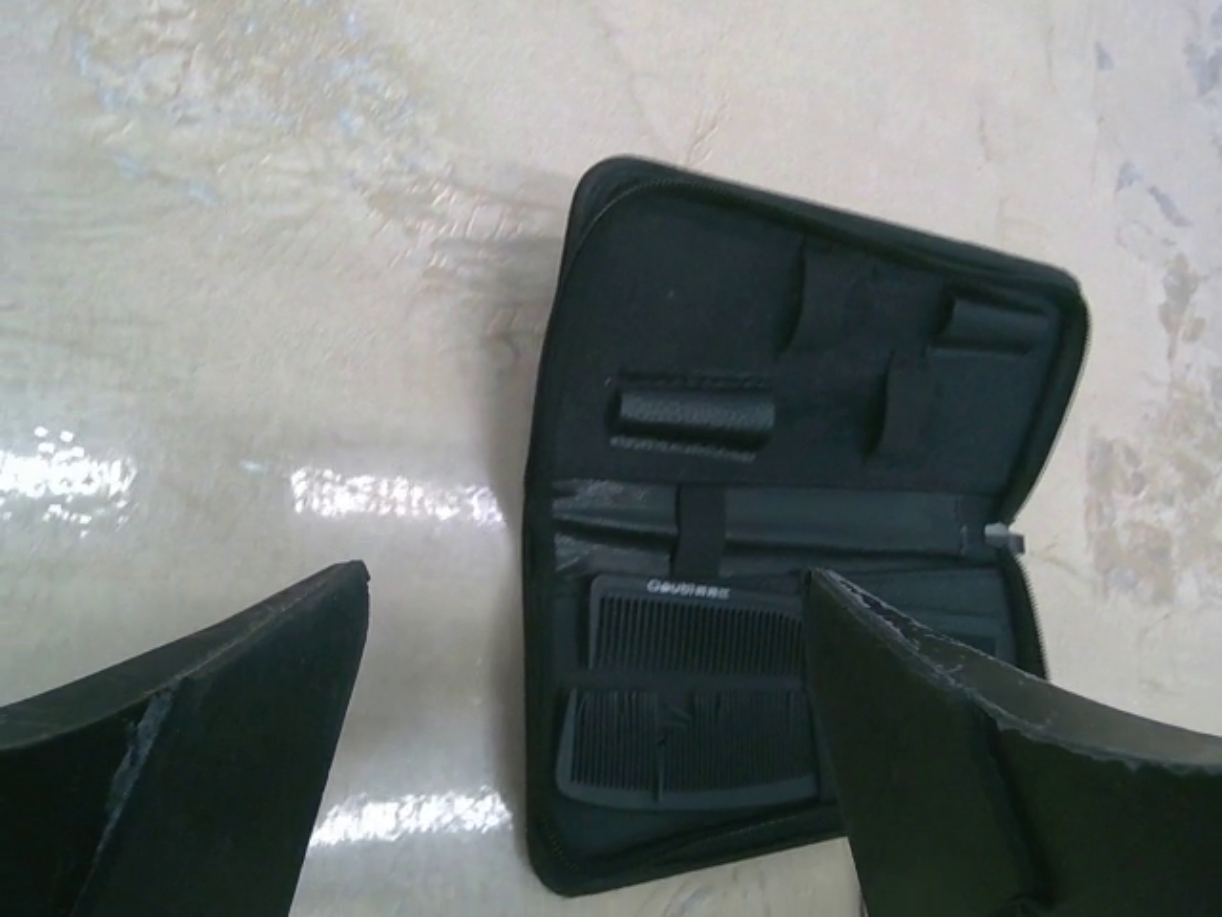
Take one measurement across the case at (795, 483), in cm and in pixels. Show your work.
Actual size ~ 20.2 cm
Endpoints: (747, 855), (832, 211)
Size in pixels = sqrt((832 - 747)**2 + (855 - 211)**2) = 650 px
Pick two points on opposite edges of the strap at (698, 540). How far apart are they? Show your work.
Actual size ~ 3.0 cm
Endpoints: (698, 486), (698, 577)
Size in pixels = 577 - 486 = 91 px
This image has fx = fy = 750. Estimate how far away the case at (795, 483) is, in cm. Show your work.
Depth = focal length * actual size / size in pixels = 750 * 20.2 / 650 = 23.3 cm
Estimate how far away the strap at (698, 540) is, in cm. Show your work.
Depth = focal length * actual size / size in pixels = 750 * 3.0 / 91 = 24.7 cm
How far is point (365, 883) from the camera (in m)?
0.192
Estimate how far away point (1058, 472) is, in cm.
34.8
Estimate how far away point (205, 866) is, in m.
0.089
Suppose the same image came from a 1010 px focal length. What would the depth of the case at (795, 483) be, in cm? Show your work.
Depth = focal length * actual size / size in pixels = 1010 * 20.2 / 650 = 31.4 cm
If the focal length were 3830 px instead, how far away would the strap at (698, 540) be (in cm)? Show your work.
Depth = focal length * actual size / size in pixels = 3830 * 3.0 / 91 = 126.3 cm
